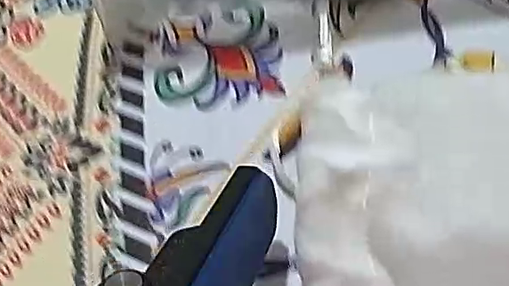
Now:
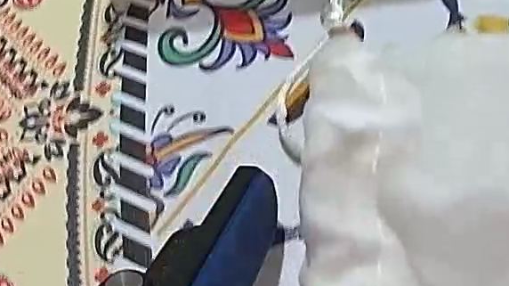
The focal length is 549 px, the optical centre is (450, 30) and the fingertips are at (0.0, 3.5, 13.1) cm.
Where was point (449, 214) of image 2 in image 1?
[436, 247]
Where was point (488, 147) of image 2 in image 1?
[473, 182]
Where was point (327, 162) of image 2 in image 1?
[319, 200]
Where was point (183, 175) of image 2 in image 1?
[183, 210]
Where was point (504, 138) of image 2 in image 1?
[490, 173]
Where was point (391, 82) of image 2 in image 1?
[380, 121]
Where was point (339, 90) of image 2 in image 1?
[330, 130]
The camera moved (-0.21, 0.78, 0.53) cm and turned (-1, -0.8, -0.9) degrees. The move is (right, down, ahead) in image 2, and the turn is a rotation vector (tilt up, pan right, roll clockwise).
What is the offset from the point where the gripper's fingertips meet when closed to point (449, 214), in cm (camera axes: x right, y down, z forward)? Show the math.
Same point in image 1: (436, 247)
Lens distortion: too large to triangulate
Estimated depth ≈ 10.4 cm
Right of the camera = (x - centre x) × depth / focal length = (449 - 450) × 10.4 / 549 = 0.0 cm
Down from the camera = (y - centre y) × depth / focal length = (214 - 30) × 10.4 / 549 = 3.5 cm
Offset = (right, down, depth) - fingertips = (0.0, 3.5, 10.4) - (0.0, 3.5, 13.1) = (0.0, 0.0, -2.7) cm
Would closing now pinch that exact spot? maybe
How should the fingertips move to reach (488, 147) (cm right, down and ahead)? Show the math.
Same point in image 1: (473, 182)
Lens distortion: too large to triangulate
Estimated depth ≈ 11.5 cm
Right of the camera = (x - centre x) × depth / focal length = (488 - 450) × 11.5 / 549 = 0.8 cm
Down from the camera = (y - centre y) × depth / focal length = (147 - 30) × 11.5 / 549 = 2.5 cm
Offset = (right, down, depth) - fingertips = (0.8, 2.5, 11.5) - (0.0, 3.5, 13.1) = (0.8, -1.0, -1.6) cm
Would closing now pinch that exact spot? maybe
